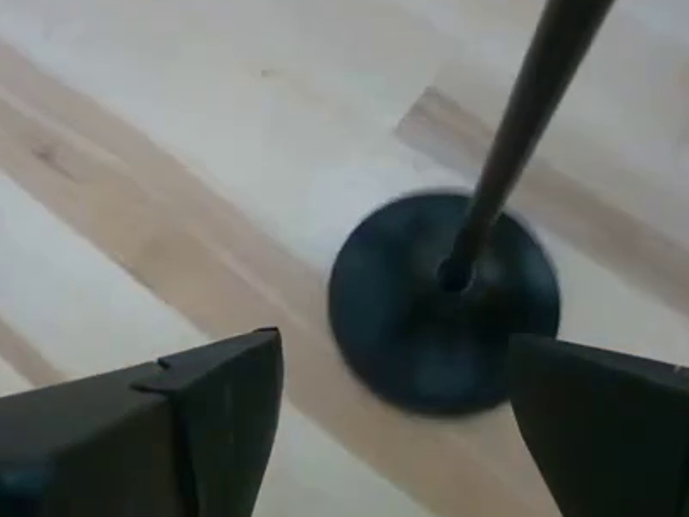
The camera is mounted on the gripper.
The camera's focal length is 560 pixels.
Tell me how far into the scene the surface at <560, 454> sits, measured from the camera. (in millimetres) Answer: About 92 mm from the camera.
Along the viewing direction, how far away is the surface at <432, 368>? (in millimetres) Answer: Somewhere near 163 mm.
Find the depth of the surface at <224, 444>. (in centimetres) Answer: 7.9 cm.
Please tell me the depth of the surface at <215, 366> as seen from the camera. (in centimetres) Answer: Looks like 7.6 cm.
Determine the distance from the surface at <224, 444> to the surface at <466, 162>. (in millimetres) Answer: ~137 mm
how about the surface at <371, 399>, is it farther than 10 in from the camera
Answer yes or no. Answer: no
